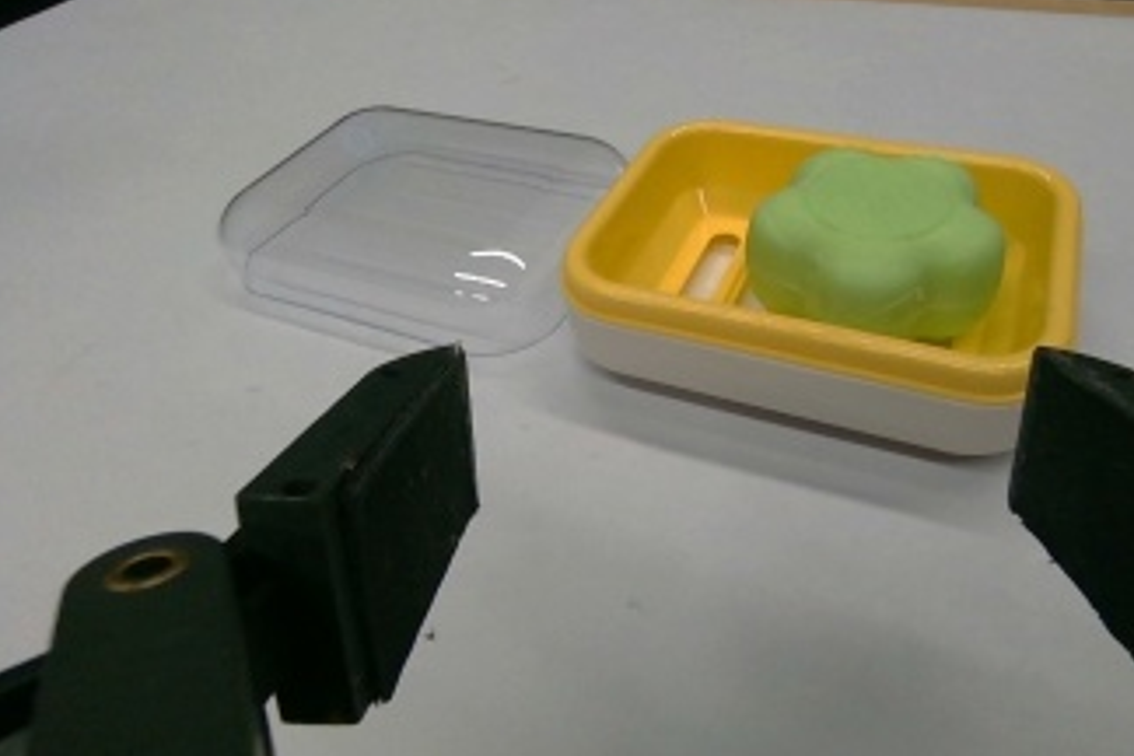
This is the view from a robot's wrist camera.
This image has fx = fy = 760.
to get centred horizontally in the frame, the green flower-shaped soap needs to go left.
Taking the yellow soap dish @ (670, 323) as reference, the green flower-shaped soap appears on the right side in the photo.
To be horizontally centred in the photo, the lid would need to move right.
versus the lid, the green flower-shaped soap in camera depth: closer
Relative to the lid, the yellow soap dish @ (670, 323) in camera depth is closer.
